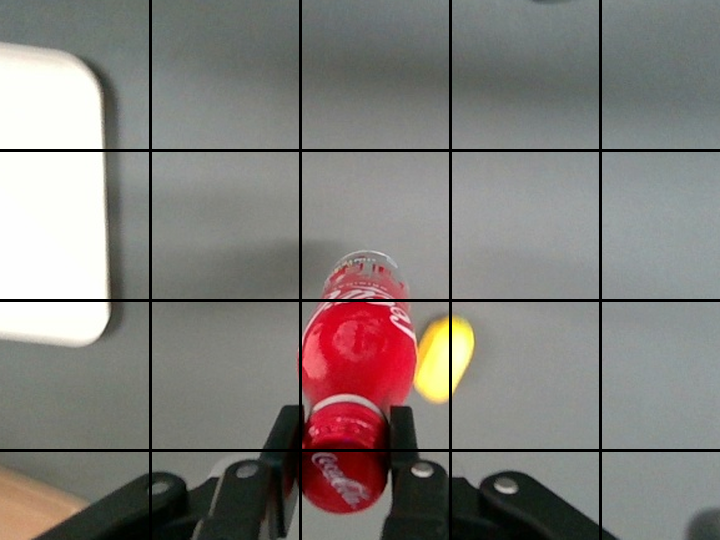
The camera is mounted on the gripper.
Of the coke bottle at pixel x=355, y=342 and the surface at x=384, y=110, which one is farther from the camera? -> the surface at x=384, y=110
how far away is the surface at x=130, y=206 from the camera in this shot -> 44.6 cm
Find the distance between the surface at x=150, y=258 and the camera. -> 46.1 cm
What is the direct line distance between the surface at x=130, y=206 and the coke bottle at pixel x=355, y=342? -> 35.0 cm
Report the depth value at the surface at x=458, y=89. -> 41.5 cm
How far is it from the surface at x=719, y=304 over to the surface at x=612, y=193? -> 17.1 cm
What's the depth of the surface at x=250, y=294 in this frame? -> 47.2 cm
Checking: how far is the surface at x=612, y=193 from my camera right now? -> 44.2 cm
